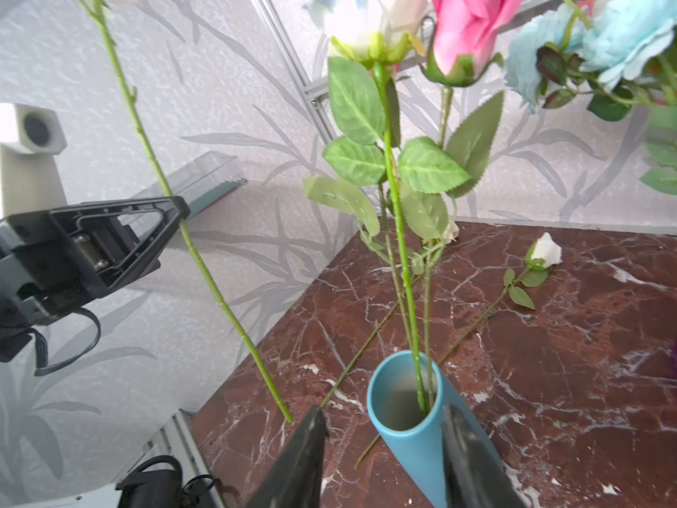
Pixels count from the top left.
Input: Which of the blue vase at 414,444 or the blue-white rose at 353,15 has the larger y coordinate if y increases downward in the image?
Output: the blue vase
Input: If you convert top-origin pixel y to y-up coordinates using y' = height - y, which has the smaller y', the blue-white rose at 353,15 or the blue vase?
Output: the blue vase
